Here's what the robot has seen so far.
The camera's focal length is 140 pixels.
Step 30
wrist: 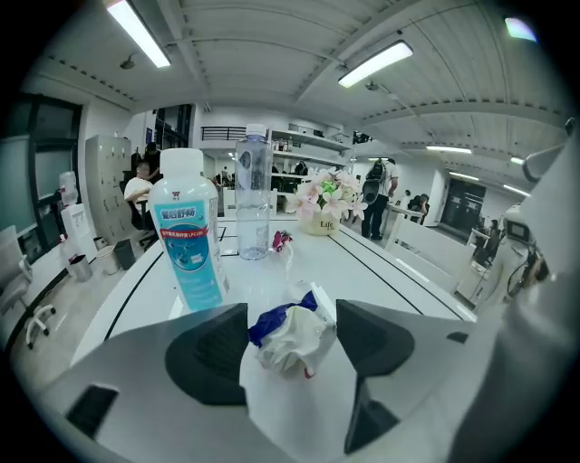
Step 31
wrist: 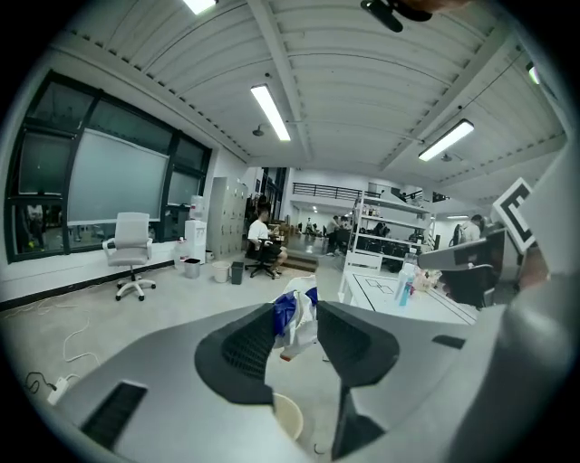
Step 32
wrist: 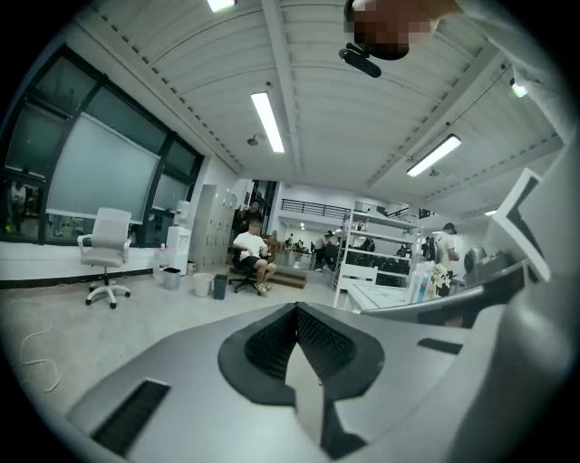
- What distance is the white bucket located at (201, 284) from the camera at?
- Somewhere near 155.1 cm.
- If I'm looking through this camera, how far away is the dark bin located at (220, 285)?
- The depth is 164.7 cm.
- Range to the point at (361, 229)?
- Somewhere near 289.7 cm.
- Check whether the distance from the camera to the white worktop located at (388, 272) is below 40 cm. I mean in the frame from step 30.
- Yep
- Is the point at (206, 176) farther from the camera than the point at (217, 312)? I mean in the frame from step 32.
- Yep
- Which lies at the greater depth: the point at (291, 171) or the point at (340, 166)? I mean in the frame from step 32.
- My answer is the point at (291, 171).
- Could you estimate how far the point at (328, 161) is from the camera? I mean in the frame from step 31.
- Estimated at 328.4 cm.
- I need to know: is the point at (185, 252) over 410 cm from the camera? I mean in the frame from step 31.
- Nope
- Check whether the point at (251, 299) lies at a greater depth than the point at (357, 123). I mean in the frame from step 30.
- Nope
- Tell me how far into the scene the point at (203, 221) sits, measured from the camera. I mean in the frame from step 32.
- I'd say 250.6 cm.
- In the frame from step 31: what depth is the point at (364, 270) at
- About 121.9 cm.
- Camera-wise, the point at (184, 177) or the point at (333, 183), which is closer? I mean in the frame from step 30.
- The point at (184, 177), by the look of it.
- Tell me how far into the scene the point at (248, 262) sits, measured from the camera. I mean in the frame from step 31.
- It's about 290.5 cm away.
